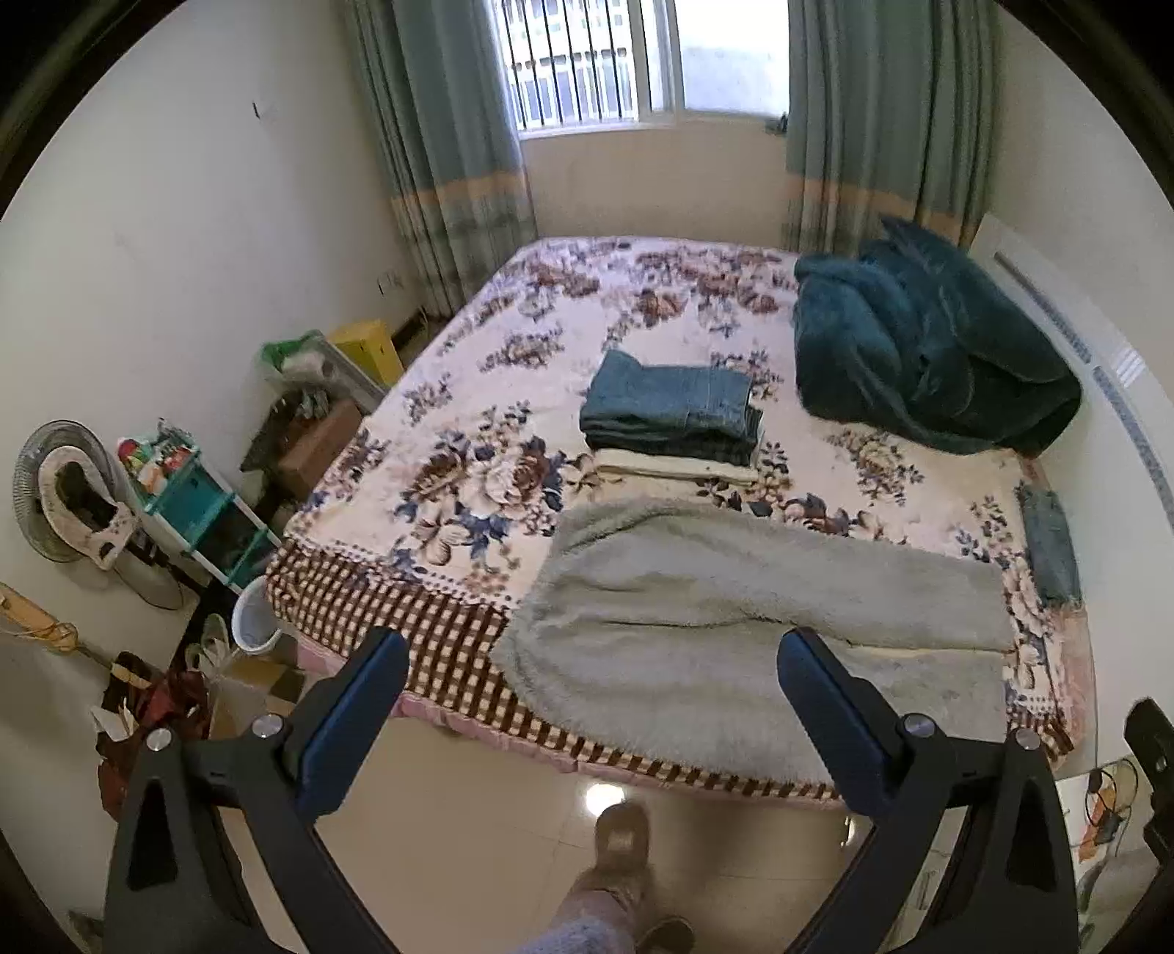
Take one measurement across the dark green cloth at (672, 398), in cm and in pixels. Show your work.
Physical size ≈ 16.8 cm
Edge pixels: (664, 455), (678, 365)
Size in pixels = √((678 − 664)² + (455 − 365)²) = 91 px
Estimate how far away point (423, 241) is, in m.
1.912
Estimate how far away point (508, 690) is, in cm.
59.2
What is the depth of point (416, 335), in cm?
224.8
